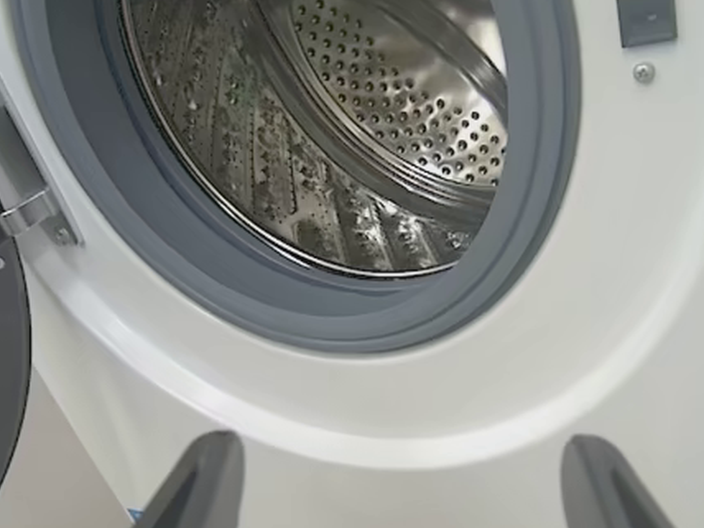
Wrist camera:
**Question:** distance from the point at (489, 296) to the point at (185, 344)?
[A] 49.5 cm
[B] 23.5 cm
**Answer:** [B]

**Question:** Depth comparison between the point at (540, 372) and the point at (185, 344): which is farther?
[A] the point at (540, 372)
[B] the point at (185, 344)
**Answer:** [B]

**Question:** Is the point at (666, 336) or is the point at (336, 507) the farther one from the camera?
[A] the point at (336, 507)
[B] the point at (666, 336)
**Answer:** [A]

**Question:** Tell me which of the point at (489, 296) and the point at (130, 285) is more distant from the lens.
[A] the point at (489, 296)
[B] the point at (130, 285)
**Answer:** [B]

